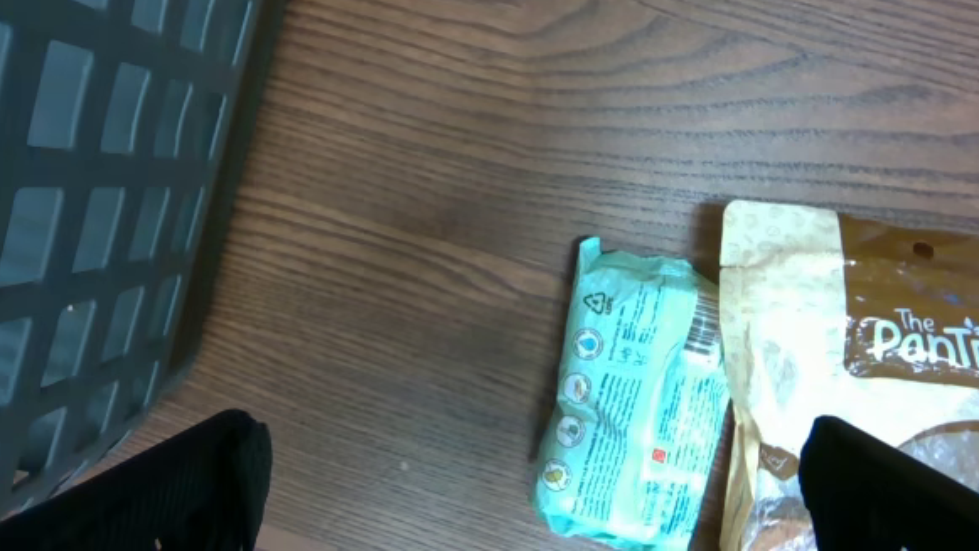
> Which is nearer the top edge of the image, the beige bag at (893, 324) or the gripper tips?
The beige bag at (893, 324).
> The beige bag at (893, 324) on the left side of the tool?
No.
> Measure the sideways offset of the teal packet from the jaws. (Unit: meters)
0.044 m right.
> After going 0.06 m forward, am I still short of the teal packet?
Yes.
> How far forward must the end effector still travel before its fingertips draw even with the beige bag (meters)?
Roughly 0.096 m.
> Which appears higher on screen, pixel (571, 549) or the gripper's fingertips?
The gripper's fingertips.
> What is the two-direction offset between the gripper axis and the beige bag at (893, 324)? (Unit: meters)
0.134 m right, 0.040 m down.
